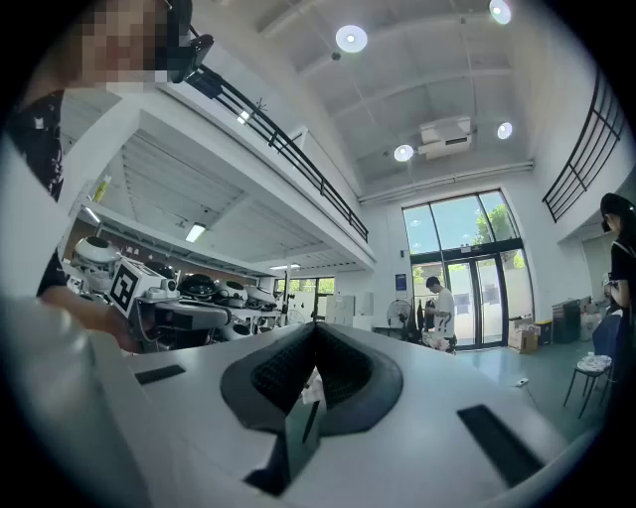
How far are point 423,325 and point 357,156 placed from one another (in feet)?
17.939

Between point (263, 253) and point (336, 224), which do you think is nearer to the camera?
point (336, 224)

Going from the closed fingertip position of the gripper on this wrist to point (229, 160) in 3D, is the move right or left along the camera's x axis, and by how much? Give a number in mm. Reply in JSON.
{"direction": "left", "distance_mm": 865}

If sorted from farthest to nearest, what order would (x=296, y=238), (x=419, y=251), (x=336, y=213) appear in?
(x=419, y=251) → (x=296, y=238) → (x=336, y=213)

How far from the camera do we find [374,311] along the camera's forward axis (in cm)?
411.5

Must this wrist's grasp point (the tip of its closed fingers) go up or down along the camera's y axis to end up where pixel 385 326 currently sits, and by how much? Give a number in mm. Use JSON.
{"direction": "down", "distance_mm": 2113}

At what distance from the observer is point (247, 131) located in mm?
1305

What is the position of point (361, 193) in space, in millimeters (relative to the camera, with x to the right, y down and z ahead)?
(1530, -1999, 5007)

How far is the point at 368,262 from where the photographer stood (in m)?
4.036

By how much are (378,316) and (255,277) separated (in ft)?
11.874

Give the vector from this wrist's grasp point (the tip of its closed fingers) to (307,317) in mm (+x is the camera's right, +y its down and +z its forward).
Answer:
(-403, 2655, 5606)

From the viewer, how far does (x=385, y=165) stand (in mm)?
4716

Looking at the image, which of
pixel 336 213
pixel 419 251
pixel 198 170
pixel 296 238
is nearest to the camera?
pixel 198 170

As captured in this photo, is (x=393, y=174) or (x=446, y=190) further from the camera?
(x=393, y=174)

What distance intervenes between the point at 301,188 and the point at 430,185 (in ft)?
14.681

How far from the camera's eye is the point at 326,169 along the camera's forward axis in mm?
3636

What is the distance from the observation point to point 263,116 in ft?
6.270

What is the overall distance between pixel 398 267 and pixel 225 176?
15.087ft

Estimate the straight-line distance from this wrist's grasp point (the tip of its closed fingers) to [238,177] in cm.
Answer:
176.4

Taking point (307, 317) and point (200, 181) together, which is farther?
point (307, 317)

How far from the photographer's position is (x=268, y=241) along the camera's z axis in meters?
3.620

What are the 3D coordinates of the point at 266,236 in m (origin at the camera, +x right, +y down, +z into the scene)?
(-1.179, -0.323, 3.371)

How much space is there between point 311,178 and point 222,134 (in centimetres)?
207.7

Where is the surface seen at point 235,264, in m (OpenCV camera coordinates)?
(-0.769, 0.129, 1.292)

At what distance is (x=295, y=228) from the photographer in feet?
9.772

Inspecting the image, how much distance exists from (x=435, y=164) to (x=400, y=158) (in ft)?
5.773

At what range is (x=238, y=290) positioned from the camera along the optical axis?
1312mm
